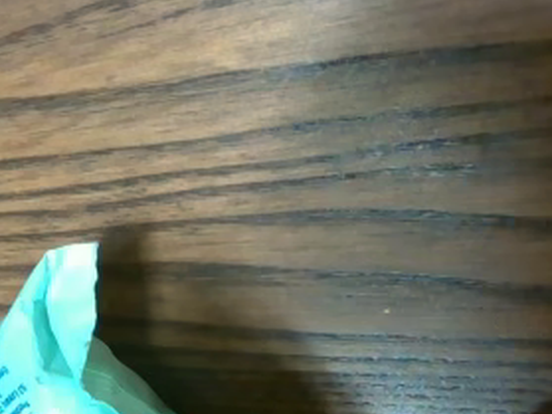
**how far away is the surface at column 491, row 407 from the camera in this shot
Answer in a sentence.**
The estimated depth of the surface at column 491, row 407 from the camera is 3.8 inches.

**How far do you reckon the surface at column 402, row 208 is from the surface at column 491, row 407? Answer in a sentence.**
The 3D distance between the surface at column 402, row 208 and the surface at column 491, row 407 comes to 1.3 inches.

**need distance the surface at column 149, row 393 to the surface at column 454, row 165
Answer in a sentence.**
A straight line from the surface at column 149, row 393 to the surface at column 454, row 165 would be 2.2 inches long.

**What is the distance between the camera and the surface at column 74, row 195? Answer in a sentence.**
From where the picture was taken, the surface at column 74, row 195 is about 4.4 inches away.

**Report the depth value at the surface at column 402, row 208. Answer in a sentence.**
From where the picture was taken, the surface at column 402, row 208 is about 3.7 inches away.

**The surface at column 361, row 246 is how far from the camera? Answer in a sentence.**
Along the camera's viewing axis, the surface at column 361, row 246 is 3.9 inches out.

